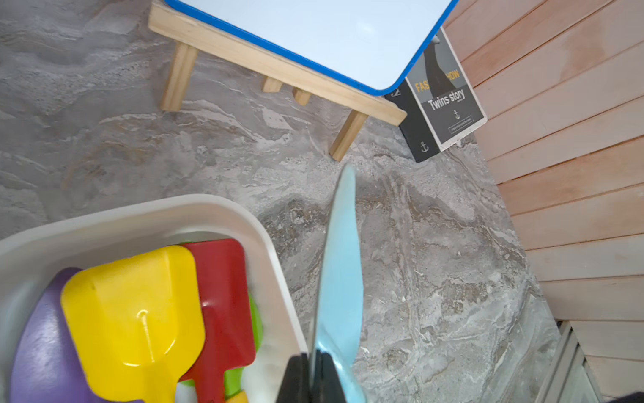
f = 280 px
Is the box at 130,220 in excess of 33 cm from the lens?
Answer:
Nope
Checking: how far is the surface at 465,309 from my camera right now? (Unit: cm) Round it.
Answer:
Approx. 41 cm
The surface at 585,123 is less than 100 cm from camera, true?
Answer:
Yep
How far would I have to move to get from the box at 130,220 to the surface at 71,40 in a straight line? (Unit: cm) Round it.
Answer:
Approx. 16 cm
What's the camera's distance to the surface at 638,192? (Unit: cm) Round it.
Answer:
Approx. 47 cm
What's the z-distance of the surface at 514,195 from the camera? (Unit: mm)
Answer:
Approx. 583 mm
